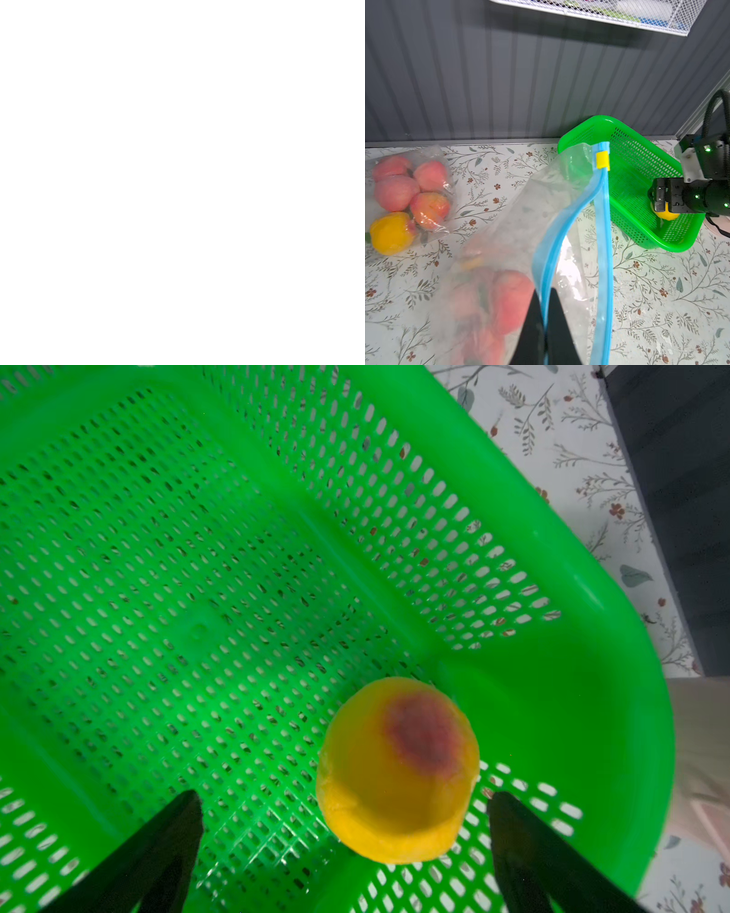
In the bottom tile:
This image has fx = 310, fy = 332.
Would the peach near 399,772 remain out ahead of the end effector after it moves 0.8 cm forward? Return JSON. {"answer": true}
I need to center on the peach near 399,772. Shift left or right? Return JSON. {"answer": "right"}
